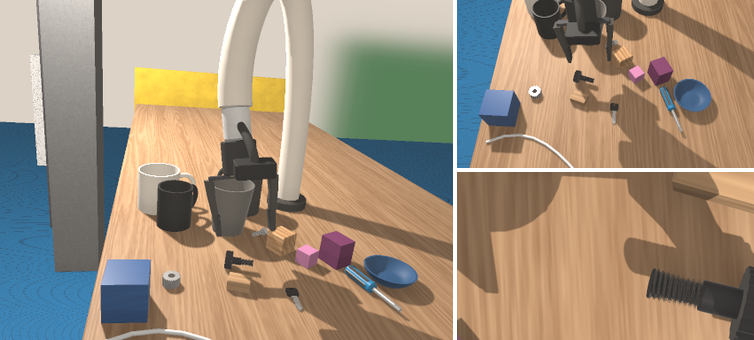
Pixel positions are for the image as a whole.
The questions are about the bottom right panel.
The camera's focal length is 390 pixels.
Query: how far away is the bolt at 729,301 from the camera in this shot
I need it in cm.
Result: Roughly 13.3cm.
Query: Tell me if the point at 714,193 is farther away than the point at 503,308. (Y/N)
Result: N.
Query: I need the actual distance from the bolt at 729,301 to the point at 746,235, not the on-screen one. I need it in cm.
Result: Roughly 3.4cm.
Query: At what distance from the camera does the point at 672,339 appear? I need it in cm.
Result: Roughly 15.6cm.
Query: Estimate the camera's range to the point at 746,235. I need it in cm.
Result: Roughly 15.3cm.
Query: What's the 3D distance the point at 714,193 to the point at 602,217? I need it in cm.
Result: Roughly 4.8cm.
